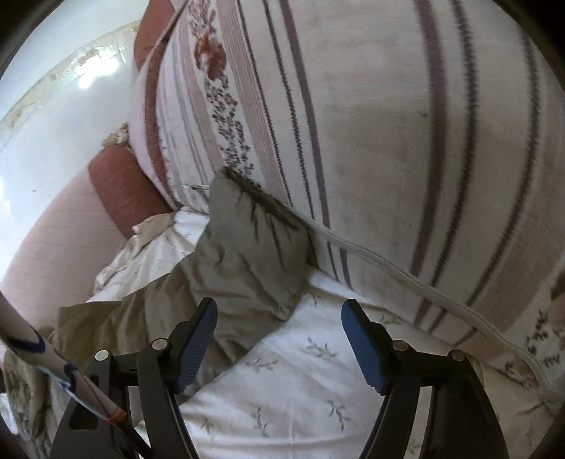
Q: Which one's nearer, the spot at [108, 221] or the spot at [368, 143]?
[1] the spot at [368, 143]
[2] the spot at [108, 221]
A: 1
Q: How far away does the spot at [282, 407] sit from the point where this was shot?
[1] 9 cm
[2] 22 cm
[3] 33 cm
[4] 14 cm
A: 4
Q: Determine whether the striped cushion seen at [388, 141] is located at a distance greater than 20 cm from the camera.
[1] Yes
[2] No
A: 2
